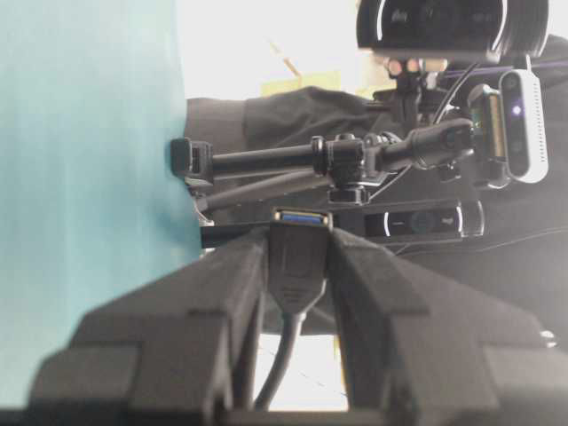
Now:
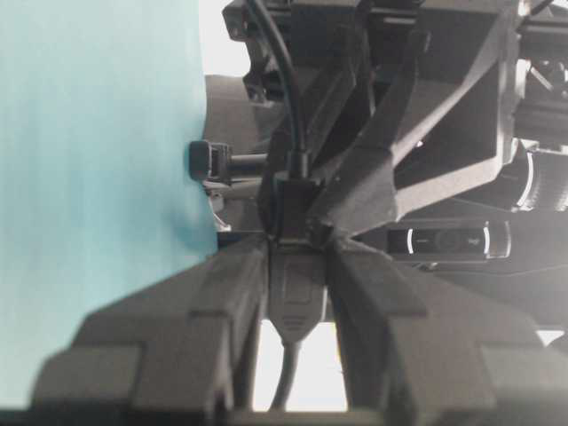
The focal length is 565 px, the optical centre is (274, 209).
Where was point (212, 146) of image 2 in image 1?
[193, 144]
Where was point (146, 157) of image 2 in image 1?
[126, 153]
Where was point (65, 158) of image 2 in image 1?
[43, 149]
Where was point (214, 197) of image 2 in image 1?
[198, 197]
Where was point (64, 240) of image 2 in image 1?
[44, 227]
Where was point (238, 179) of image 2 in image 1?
[221, 178]
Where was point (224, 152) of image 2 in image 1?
[205, 150]
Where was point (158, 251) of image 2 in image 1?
[141, 245]
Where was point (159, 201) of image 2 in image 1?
[140, 196]
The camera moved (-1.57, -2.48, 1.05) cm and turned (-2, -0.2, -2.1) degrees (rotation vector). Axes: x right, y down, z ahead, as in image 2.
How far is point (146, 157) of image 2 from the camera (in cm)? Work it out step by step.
Same point in image 1: (126, 153)
Lens distortion: small
With the camera's turn undone = (126, 153) rotated by (2, 0.2, 2.1) degrees = (130, 128)
Shift in y = 128 - 157 = -29 px
Pixels from centre = 128 - 209 = -81 px
Depth = (focal length * move down - pixels from centre * move ahead) / shift = (565 * (-2.48) - (-81) * 1.05) / (-29) = (-1401.2 - (-85.05)) / (-29) = -1316.15 / (-29) = 45.4 cm
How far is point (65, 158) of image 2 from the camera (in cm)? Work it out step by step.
Same point in image 1: (43, 149)
Lens distortion: small
With the camera's turn undone = (43, 149) rotated by (2, 0.2, 2.1) degrees = (47, 121)
Shift in y = 121 - 158 = -37 px
Pixels from centre = 121 - 209 = -88 px
Depth = (focal length * move down - pixels from centre * move ahead) / shift = (565 * (-2.48) - (-88) * 1.05) / (-37) = (-1401.2 - (-92.4)) / (-37) = -1308.8 / (-37) = 35.4 cm
